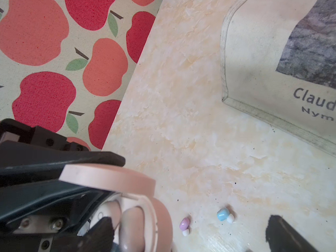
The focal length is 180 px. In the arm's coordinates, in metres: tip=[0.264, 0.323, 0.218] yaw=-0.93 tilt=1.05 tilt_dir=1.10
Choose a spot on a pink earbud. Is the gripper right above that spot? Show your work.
Pink earbud: at (131, 232)
Going straight down, the gripper lands at: (283, 219)
Offset right in the image: about -0.020 m
Offset up in the image: about -0.002 m
Image right, in the arm's axes = (cos(yaw), sin(yaw)) = (cos(-0.93), sin(-0.93)) = (0.598, -0.802)
Image up, in the arm's axes = (-sin(yaw), cos(yaw)) = (0.802, 0.598)
Move = offset right * image right + offset up * image up = -0.020 * (0.598, -0.802) + (-0.002) * (0.802, 0.598) = (-0.014, 0.015) m
Goal = tip + move = (0.264, 0.323) + (-0.014, 0.015) = (0.250, 0.338) m
Distance to move = sqrt((-0.014)^2 + 0.015^2) = 0.021 m
Lined up (within 0.02 m)? 0.021 >= 0.02, so no
